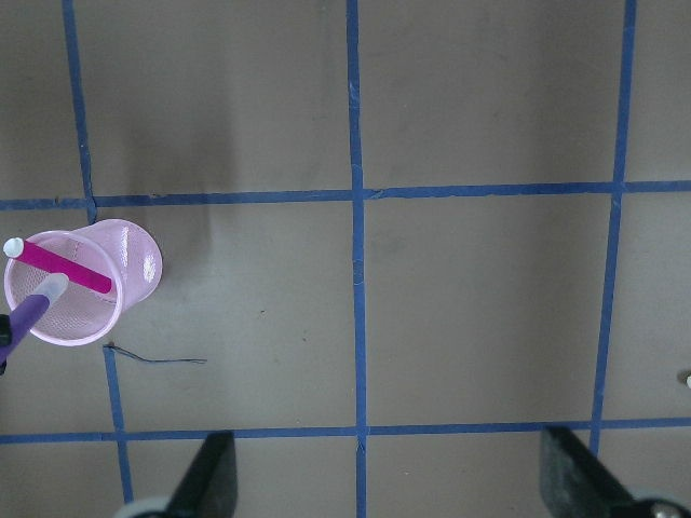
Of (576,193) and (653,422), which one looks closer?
(576,193)

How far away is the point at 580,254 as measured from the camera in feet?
1.544

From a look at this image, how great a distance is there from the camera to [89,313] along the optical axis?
437mm

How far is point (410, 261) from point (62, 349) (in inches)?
13.81

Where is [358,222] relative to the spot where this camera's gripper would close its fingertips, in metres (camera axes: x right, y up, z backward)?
(-0.001, 0.091, -0.305)

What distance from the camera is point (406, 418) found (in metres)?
0.506

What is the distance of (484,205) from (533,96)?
4.07 inches

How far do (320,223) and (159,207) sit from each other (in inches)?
5.86

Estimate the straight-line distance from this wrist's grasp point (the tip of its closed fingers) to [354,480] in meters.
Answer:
0.399

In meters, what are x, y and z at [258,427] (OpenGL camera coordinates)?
(-0.090, -0.171, -0.508)

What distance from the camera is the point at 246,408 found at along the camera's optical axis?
0.504 metres

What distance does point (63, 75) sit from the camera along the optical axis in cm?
43.9

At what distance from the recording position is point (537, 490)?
20.56 inches

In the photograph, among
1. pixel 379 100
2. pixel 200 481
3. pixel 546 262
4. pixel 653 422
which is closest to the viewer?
pixel 200 481

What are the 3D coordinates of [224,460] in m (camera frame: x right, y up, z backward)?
(-0.032, -0.053, -0.132)

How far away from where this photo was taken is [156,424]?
1.667 ft

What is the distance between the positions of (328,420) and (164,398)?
166 millimetres

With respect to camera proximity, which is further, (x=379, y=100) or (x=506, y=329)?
(x=506, y=329)

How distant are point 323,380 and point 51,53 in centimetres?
38.6

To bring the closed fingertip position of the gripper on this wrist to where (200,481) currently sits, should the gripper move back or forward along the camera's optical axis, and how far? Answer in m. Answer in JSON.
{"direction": "back", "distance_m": 0.043}

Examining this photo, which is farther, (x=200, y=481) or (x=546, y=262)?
(x=546, y=262)

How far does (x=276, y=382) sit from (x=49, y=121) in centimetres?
31.9

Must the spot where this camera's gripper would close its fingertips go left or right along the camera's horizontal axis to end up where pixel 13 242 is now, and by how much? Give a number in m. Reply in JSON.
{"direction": "left", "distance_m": 0.249}

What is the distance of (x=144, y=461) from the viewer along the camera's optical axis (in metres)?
0.517

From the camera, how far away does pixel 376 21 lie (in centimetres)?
43.0

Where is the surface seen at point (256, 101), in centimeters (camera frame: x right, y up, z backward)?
(-8.1, 13.9, -44.3)

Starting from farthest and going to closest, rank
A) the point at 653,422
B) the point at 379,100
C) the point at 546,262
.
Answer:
the point at 653,422 > the point at 546,262 > the point at 379,100
